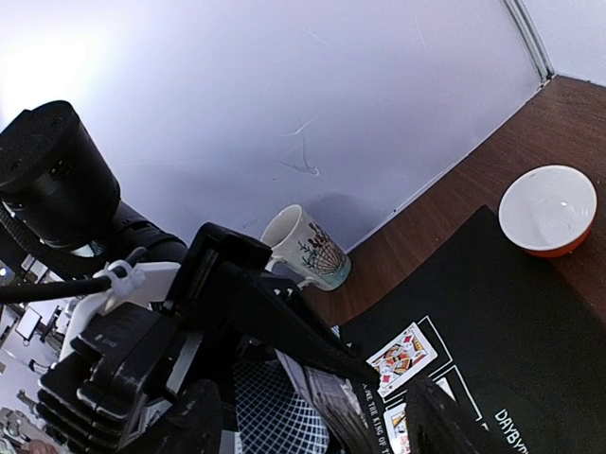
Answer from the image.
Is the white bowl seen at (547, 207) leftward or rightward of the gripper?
right
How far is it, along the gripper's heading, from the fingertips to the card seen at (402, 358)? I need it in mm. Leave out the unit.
198
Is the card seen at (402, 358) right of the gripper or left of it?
right
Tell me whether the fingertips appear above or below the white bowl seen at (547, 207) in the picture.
below
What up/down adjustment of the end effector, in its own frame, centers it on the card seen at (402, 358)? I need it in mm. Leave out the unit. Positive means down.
201
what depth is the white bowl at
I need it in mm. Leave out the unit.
311
